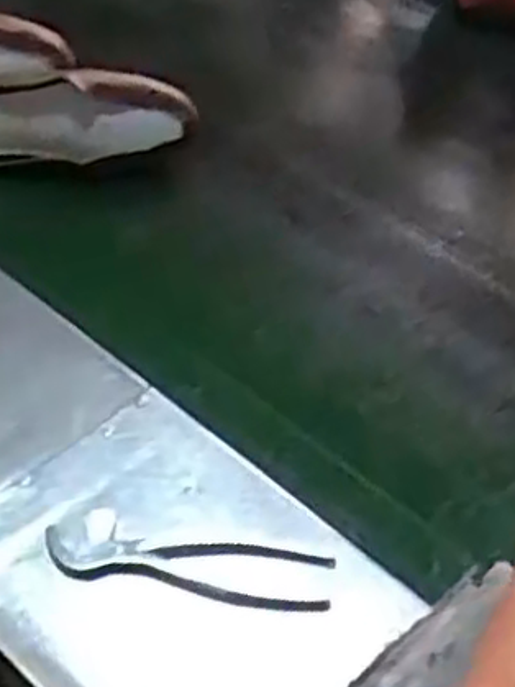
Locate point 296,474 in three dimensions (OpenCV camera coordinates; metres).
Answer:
(0.029, 0.098, 0.772)

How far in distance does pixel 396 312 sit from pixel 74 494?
336 millimetres

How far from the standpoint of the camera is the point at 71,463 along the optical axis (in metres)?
0.760

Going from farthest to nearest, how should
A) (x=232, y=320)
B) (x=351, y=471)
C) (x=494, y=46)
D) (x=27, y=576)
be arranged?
(x=494, y=46) > (x=232, y=320) > (x=351, y=471) > (x=27, y=576)

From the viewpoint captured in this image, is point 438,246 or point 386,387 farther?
point 438,246

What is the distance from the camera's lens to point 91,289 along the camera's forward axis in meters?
0.965

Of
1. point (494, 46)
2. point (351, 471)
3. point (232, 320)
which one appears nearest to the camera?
point (351, 471)

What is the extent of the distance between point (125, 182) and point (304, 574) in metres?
0.494

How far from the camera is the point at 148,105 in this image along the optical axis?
100.9 centimetres

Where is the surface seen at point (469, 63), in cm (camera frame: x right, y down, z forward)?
(25.2, -33.2, 123.3)

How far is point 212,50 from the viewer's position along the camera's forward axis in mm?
1410

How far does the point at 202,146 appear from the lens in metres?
1.054

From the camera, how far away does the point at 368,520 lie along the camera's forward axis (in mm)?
726

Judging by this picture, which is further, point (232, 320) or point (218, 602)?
point (232, 320)

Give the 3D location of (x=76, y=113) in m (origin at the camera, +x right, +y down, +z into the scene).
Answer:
(-0.174, -0.221, 1.004)

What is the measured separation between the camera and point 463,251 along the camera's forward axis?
0.988 metres

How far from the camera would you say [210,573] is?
701mm

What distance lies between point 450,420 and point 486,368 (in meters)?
0.068

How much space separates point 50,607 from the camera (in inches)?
26.76

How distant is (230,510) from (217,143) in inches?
18.13

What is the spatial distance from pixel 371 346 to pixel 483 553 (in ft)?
0.712

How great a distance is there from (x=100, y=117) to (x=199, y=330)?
0.242 meters
